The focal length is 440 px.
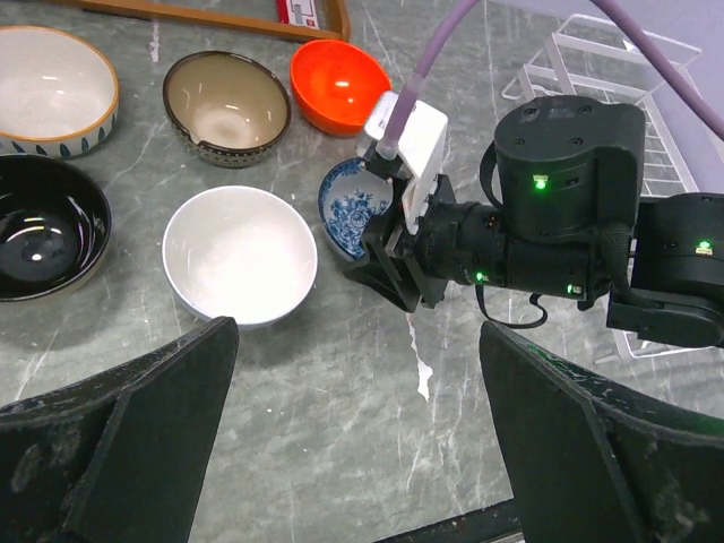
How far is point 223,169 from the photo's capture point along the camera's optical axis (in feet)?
1.425

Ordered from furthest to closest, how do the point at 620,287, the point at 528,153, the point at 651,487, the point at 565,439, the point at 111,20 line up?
the point at 111,20 → the point at 620,287 → the point at 528,153 → the point at 565,439 → the point at 651,487

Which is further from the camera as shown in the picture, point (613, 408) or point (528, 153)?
point (528, 153)

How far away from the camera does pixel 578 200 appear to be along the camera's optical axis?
226 millimetres

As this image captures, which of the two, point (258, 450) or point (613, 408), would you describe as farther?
point (258, 450)

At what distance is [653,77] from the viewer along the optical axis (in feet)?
2.720

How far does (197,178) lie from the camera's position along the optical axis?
421 millimetres

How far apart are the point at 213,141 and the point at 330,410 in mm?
279

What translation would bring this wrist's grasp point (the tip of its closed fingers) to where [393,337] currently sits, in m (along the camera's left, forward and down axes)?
(-0.030, 0.284, 0.043)

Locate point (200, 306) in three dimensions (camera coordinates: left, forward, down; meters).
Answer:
(0.128, 0.354, 0.025)

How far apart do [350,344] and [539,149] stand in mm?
255

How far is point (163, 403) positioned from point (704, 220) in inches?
10.73

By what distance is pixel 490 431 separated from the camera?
1.423 feet

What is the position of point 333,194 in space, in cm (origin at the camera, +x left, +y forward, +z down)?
(2.7, 43.2, -7.9)

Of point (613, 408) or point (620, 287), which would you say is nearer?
point (613, 408)

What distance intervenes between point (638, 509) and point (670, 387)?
0.599 meters

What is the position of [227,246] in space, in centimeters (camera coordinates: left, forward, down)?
(11.6, 38.7, -2.5)

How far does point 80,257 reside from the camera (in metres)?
0.341

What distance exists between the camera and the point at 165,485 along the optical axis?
3.82 inches

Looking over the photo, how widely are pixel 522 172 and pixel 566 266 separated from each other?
76 millimetres

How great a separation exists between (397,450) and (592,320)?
30.5 centimetres

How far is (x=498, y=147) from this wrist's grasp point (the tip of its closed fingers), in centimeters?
13.5

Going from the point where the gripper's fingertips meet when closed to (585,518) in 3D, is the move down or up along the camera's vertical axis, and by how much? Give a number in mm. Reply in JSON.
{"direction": "down", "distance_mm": 26}

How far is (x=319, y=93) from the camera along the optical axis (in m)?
0.484

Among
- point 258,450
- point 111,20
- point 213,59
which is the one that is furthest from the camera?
point 111,20

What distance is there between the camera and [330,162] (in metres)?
0.485

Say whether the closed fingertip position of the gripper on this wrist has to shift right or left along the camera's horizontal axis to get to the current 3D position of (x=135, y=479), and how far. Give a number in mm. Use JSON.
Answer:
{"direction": "left", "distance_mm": 45}
